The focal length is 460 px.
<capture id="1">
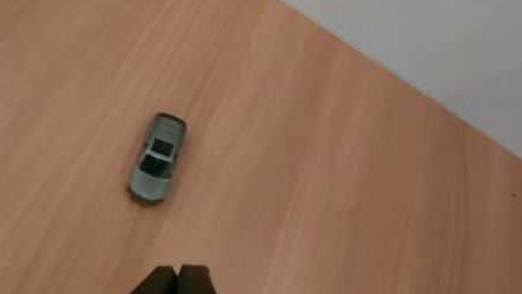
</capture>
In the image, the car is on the left.
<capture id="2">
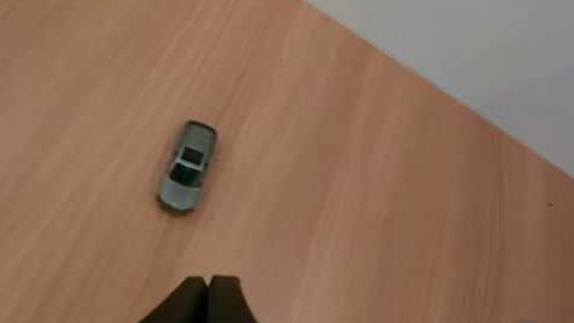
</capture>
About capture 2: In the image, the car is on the left.
